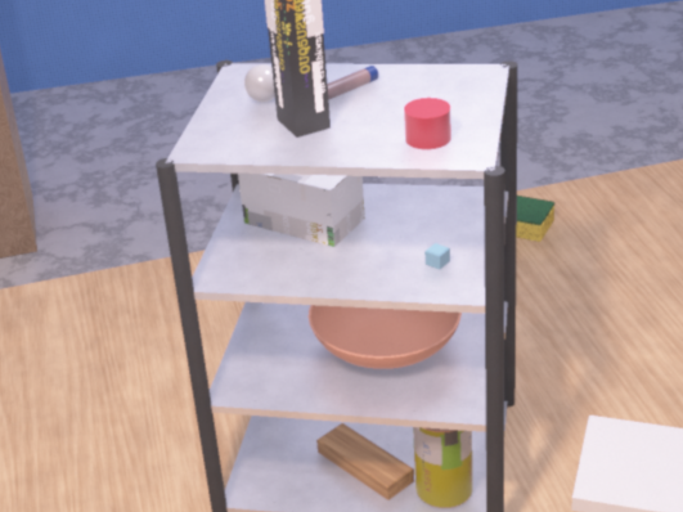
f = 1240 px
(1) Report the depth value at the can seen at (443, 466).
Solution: 1.40 meters
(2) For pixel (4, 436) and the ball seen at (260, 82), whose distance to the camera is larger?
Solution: pixel (4, 436)
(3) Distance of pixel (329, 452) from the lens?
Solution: 1.51 meters
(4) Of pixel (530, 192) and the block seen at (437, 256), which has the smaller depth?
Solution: the block seen at (437, 256)
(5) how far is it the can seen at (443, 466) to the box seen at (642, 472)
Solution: 0.24 meters
